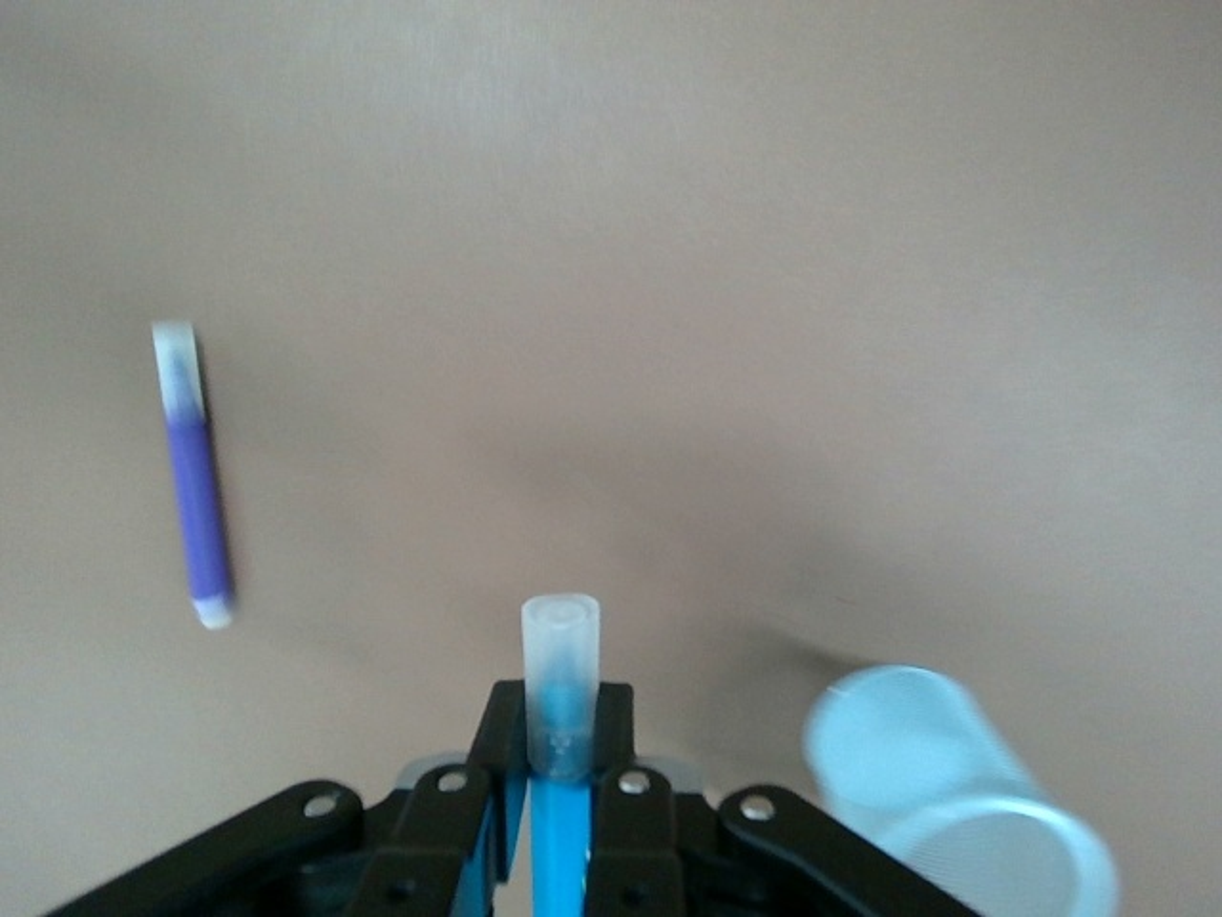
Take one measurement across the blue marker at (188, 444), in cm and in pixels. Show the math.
Actual span ≈ 14.2 cm
Edge pixels: (171, 323), (216, 627)
Span in the image = √((216 − 171)² + (627 − 323)²) = 307 px
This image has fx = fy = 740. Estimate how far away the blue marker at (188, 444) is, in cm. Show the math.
Distance = focal length × actual span / span in the image = 740 × 14.2 / 307 = 34.2 cm
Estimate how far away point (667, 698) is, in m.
0.360
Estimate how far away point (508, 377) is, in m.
0.320
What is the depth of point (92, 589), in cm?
35.0
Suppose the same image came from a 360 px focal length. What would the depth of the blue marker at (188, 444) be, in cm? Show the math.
Distance = focal length × actual span / span in the image = 360 × 14.2 / 307 = 16.7 cm
